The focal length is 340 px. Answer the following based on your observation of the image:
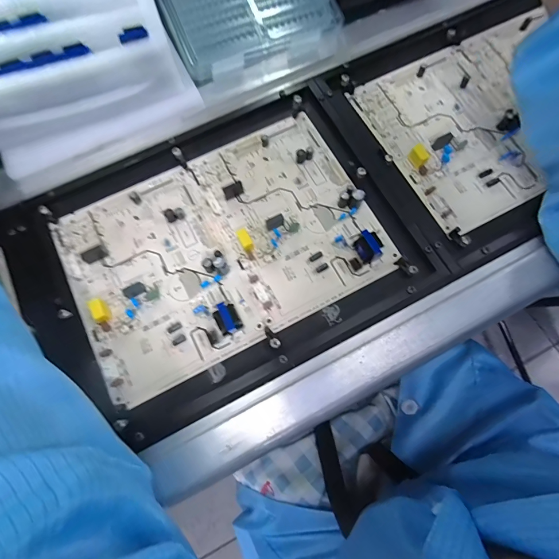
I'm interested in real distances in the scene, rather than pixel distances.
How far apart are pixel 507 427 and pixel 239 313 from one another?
34.5 centimetres

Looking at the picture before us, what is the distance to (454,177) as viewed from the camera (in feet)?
1.154

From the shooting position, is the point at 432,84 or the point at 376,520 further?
the point at 432,84

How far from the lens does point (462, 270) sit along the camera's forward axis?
31.5 cm

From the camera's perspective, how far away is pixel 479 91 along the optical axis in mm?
380

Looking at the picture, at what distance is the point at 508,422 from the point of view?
406 millimetres

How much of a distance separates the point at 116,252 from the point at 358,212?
0.242 metres

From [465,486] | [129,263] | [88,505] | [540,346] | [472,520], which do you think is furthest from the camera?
[540,346]

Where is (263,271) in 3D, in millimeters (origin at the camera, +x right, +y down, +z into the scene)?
(-15, -8, 326)

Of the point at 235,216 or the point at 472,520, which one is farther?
the point at 235,216

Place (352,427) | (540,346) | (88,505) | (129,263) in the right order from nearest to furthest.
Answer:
(88,505) < (129,263) < (352,427) < (540,346)

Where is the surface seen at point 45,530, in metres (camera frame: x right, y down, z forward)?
(-0.097, 0.103, 0.142)

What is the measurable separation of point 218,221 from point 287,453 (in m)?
0.316

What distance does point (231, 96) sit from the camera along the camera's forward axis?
37.9cm

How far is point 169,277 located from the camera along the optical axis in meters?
0.327

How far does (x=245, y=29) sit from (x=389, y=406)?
0.494 m

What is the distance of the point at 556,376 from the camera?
1.015 metres

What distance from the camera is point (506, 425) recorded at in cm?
40.5

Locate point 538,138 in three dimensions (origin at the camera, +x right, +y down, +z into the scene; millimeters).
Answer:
(227, -123, 301)

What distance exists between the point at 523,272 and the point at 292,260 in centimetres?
20.8

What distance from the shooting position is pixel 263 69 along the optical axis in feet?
1.264

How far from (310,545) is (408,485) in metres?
0.157
